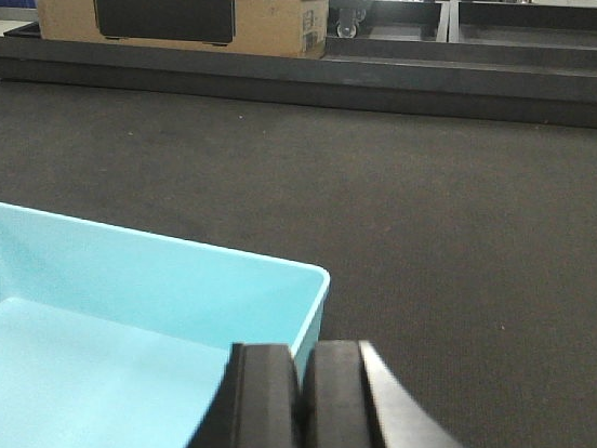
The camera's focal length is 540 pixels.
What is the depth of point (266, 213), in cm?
64.9
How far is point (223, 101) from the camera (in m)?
0.962
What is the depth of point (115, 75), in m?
0.998
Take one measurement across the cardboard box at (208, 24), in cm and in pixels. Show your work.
Actual size ≈ 53.5 cm
Opposite edges: (41, 24), (326, 24)
Size in the image = 326 - 41 = 285 px
